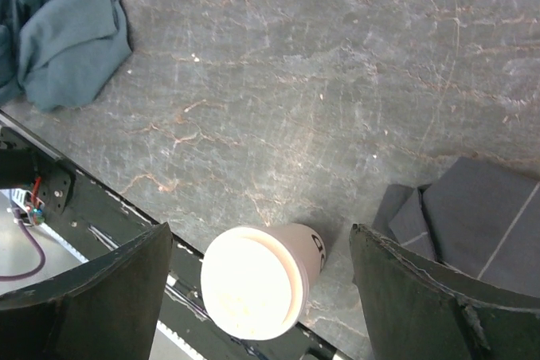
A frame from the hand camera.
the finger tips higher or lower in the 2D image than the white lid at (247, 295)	higher
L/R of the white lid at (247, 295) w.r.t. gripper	left
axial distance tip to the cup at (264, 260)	39 millimeters
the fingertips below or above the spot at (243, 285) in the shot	above
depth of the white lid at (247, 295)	264 millimeters
